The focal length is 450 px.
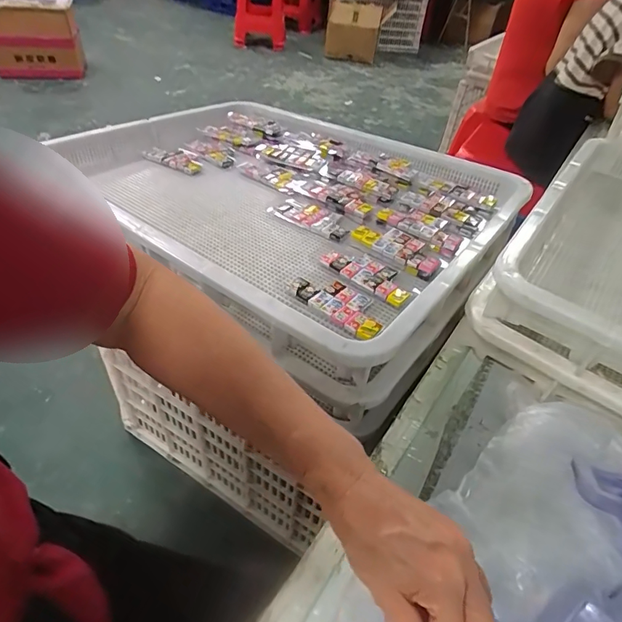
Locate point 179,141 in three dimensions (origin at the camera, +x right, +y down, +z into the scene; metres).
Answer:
(-0.243, -0.312, 0.823)

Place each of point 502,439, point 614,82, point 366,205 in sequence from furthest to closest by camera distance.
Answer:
point 614,82 > point 366,205 > point 502,439

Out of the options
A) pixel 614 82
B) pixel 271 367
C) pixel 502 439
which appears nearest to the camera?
pixel 271 367

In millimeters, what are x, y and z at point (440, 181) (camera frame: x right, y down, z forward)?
(204, -204, 705)

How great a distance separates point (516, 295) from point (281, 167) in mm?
484

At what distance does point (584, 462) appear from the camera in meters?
0.392

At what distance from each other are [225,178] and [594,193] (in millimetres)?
570

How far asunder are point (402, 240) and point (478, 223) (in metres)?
0.129

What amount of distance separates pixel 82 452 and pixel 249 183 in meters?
0.807

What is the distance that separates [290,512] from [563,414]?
0.632 metres

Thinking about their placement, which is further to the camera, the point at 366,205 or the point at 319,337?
the point at 366,205

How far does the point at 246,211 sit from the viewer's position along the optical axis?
0.664 m

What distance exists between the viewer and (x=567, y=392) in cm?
46.7

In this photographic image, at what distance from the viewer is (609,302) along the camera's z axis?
48.2 centimetres

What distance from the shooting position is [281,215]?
0.648m

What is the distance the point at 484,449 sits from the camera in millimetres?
406

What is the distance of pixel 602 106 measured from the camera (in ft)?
3.539

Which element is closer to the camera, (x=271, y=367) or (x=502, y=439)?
(x=271, y=367)

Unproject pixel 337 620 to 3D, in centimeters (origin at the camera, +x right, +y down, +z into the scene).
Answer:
(1.9, 22.3, 32.2)

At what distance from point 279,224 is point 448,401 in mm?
333

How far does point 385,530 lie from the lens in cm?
26.1

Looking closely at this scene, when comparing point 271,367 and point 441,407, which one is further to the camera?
point 441,407

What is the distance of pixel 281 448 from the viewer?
0.290m
